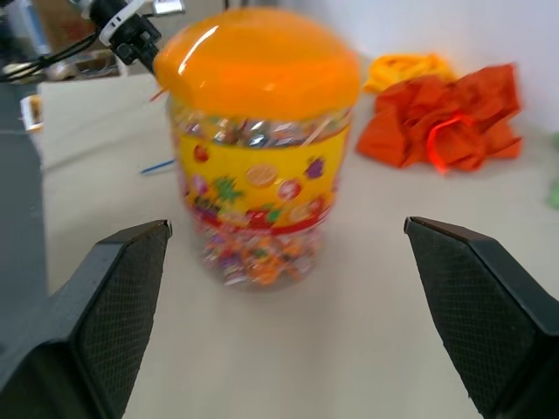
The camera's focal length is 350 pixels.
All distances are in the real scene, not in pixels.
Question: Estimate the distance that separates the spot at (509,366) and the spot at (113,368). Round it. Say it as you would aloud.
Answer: three inches

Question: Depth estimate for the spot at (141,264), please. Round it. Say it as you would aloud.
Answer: three inches

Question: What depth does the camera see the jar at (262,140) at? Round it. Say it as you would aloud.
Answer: eight inches

